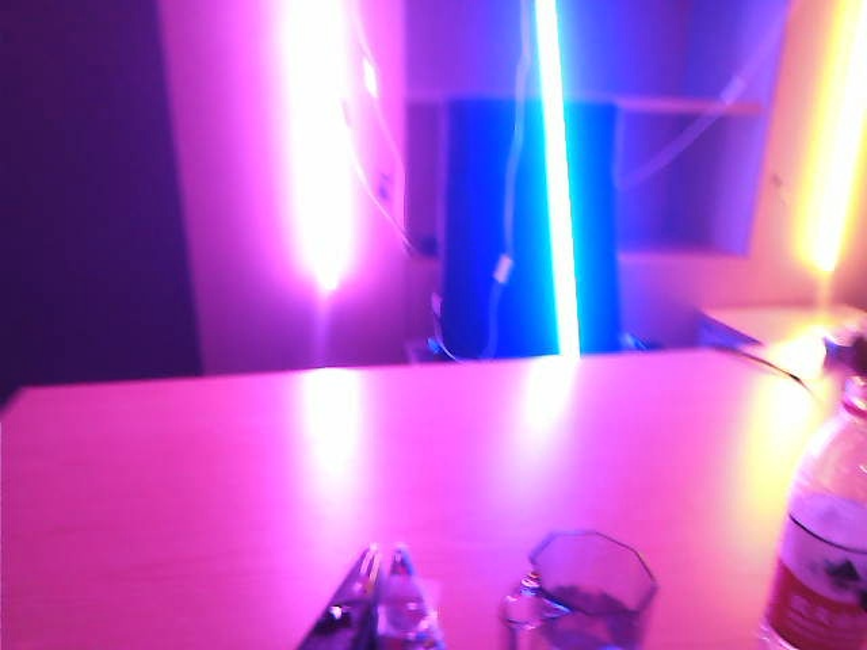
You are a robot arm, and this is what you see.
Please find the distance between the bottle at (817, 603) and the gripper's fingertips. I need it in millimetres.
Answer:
428 mm
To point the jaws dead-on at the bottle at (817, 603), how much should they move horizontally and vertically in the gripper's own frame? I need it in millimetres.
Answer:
right: 253 mm, down: 278 mm
